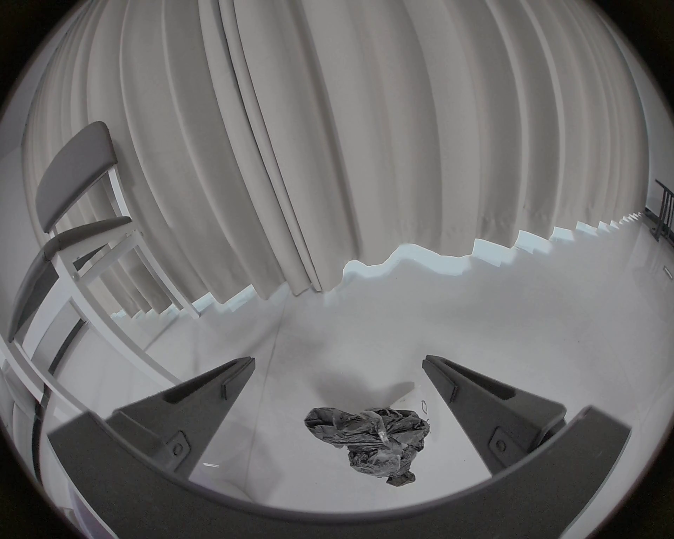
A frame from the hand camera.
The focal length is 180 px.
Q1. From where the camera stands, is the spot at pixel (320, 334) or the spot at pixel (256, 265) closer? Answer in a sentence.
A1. It's the spot at pixel (320, 334).

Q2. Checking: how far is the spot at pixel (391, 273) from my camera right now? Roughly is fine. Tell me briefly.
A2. Maybe 530 millimeters.

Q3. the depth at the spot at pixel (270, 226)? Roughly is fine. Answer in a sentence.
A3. The depth is 405 millimeters.

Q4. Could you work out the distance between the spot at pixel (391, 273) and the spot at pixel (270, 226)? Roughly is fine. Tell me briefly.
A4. About 362 millimeters apart.

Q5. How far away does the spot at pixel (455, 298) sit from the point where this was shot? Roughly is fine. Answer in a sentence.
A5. It's about 391 millimeters away.

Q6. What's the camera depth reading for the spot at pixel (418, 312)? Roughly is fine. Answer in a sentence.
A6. I'd estimate 391 millimeters.

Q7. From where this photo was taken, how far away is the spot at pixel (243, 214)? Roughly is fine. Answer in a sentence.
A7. The camera is 438 millimeters from the spot at pixel (243, 214).

